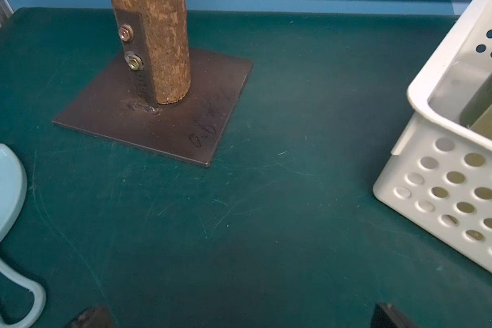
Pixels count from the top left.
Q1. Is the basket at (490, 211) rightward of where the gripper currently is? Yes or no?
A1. yes

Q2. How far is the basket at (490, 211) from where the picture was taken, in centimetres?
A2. ~14.8 cm

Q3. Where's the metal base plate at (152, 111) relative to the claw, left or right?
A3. left

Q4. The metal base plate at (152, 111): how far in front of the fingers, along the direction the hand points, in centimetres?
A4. ~16.4 cm

